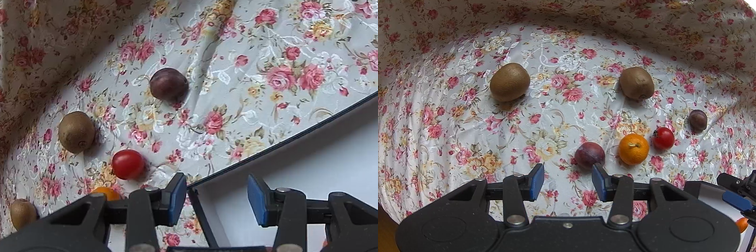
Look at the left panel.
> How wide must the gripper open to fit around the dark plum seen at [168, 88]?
around 43 millimetres
